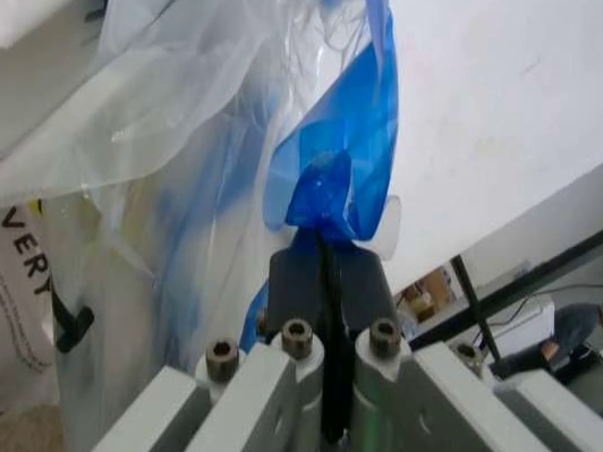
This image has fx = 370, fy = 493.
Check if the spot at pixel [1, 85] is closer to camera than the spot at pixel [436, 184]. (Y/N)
Y
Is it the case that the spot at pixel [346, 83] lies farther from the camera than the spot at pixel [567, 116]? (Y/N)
N
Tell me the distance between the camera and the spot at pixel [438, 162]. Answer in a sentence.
The z-distance from the camera to the spot at pixel [438, 162] is 46.1 cm.
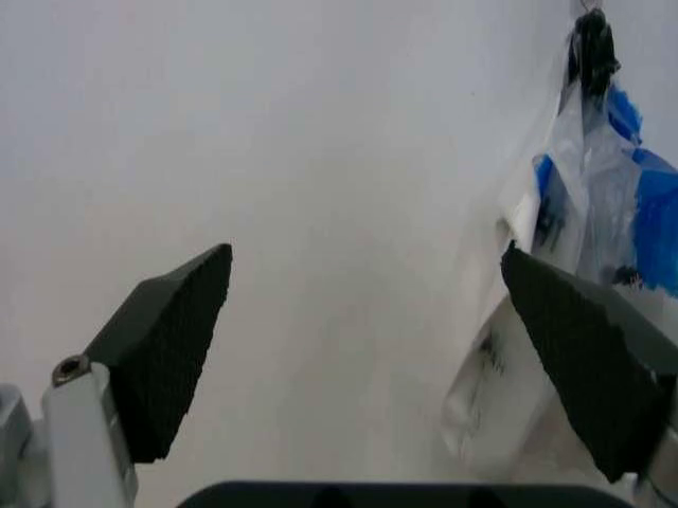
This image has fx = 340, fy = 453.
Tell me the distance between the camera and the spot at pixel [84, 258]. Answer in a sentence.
The z-distance from the camera to the spot at pixel [84, 258] is 46.1 cm.
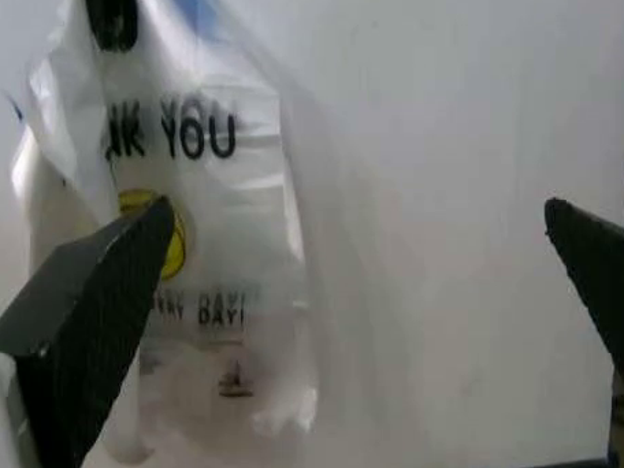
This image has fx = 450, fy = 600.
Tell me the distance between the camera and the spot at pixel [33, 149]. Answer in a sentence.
The z-distance from the camera to the spot at pixel [33, 149] is 37.7 cm.
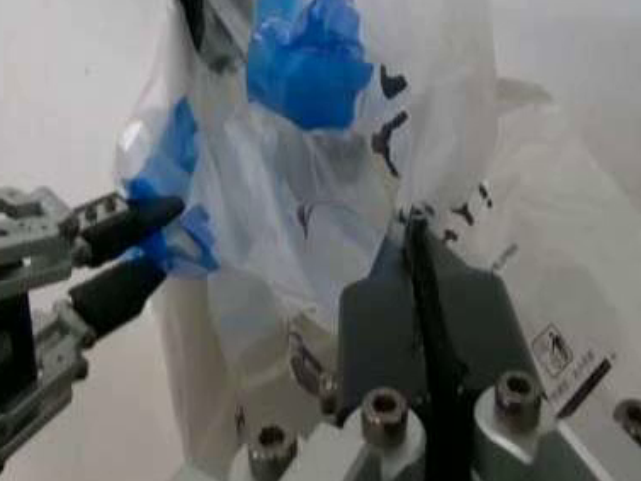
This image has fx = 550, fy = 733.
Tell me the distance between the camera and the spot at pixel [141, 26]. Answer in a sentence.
The z-distance from the camera to the spot at pixel [141, 26] is 44.6 cm.
